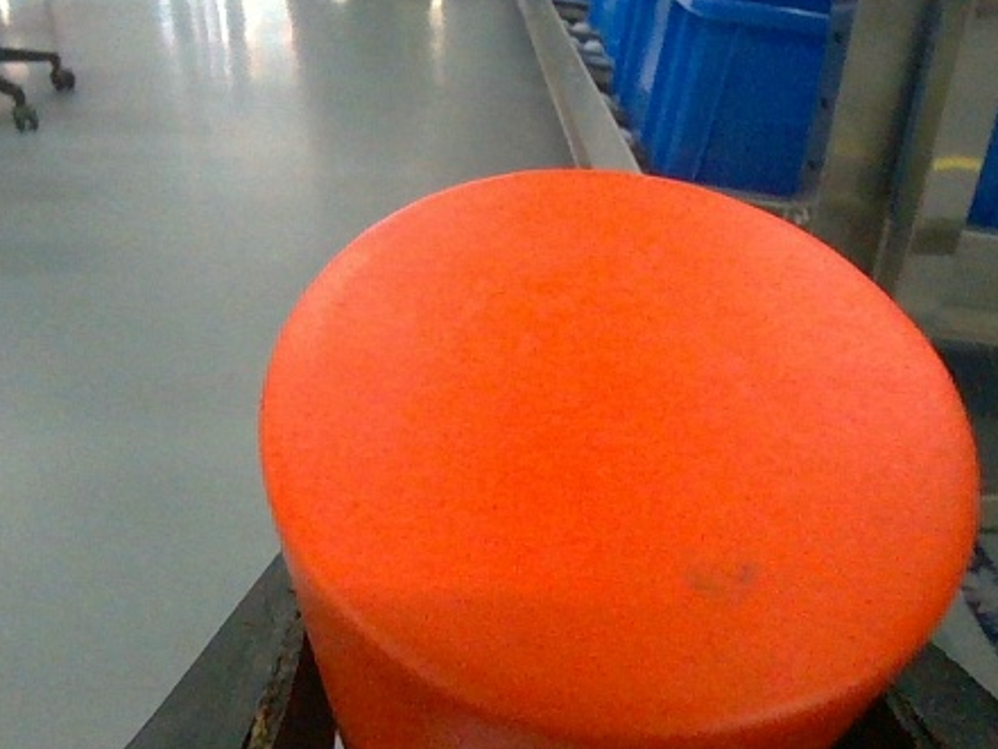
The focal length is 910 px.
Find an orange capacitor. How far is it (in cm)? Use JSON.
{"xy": [618, 541], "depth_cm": 5.9}
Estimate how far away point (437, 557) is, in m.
0.059
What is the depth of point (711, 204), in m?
0.071
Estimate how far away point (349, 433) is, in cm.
6.2
